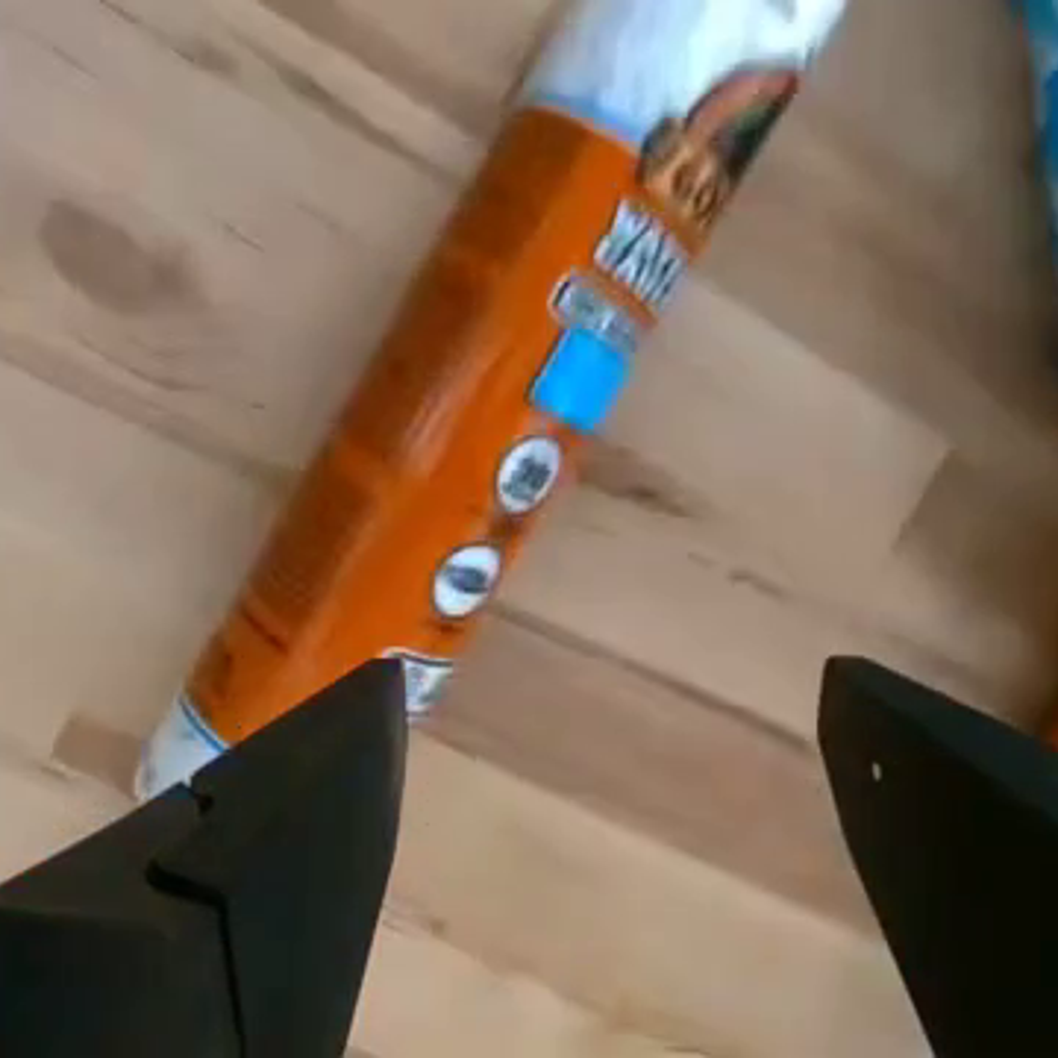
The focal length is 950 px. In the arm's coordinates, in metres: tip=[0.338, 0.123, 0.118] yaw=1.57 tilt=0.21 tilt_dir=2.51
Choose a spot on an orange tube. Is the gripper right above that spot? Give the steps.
Orange tube: at (462, 442)
Going straight down, the gripper lands at: (538, 540)
Gap right in the image ≈ -0.016 m
Gap up in the image ≈ 0.022 m
Image right, in the arm's axes = (cos(yaw), sin(yaw)) = (cos(1.57), sin(1.57)) = (0.001, 1.000)
Image up, in the arm's axes = (-sin(yaw), cos(yaw)) = (-1.000, 0.001)
Move = gap right × image right + gap up × image up = -0.016 × (0.001, 1.000) + 0.022 × (-1.000, 0.001) = (-0.022, -0.016) m
New position = tip + move = (0.338, 0.123) + (-0.022, -0.016) = (0.316, 0.107) m
Length of the move = √((-0.022)² + (-0.016)²) = 0.027 m
Lined up (within 0.02 m)? 0.027 ≥ 0.02, so no
